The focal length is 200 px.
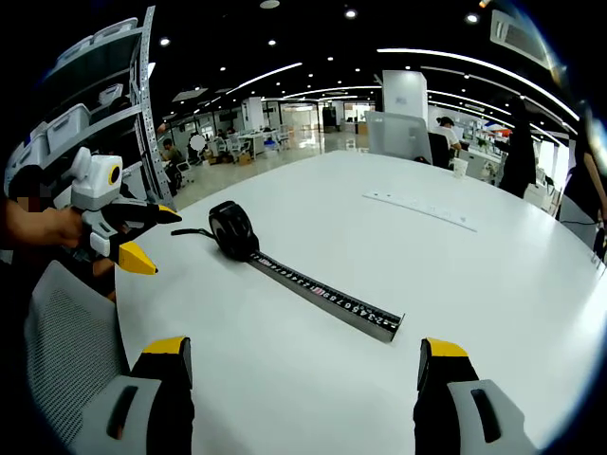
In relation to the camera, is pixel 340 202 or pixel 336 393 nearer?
pixel 336 393

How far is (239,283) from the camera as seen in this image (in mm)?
265

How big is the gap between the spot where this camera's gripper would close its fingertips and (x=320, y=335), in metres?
0.077

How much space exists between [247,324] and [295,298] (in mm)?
67

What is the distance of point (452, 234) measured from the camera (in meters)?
0.311

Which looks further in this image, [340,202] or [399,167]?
[399,167]

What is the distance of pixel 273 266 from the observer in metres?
0.275

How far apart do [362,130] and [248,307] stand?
5976 millimetres

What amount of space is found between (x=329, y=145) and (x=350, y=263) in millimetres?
4841

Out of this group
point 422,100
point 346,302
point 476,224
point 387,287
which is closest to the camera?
point 346,302

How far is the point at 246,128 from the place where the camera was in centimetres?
516.0

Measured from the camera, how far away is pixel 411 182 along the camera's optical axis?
550mm

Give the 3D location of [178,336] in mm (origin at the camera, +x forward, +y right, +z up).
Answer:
(192, -158, -117)

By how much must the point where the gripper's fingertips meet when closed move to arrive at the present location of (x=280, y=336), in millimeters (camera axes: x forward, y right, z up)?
(70, -31, -38)

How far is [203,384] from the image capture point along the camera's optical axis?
0.475ft

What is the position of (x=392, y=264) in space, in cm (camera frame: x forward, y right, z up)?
(26.8, 12.3, -3.3)

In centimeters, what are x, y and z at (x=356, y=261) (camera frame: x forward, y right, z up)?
(28.1, 7.2, -2.8)

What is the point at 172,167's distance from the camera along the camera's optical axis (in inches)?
138.91

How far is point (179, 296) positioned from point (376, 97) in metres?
5.964

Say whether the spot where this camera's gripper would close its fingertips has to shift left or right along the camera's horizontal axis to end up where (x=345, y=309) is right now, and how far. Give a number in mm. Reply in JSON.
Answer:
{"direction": "right", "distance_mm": 38}

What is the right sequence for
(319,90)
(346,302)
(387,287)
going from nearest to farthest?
(346,302) → (387,287) → (319,90)

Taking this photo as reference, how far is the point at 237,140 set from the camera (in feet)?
14.416

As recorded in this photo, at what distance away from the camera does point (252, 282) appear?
0.266 meters

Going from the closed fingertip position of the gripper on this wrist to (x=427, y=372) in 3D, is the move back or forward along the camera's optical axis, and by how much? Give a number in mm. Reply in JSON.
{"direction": "back", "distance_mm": 59}

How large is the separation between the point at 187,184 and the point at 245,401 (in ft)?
15.589

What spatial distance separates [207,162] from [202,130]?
4.133ft

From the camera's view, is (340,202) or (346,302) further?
(340,202)
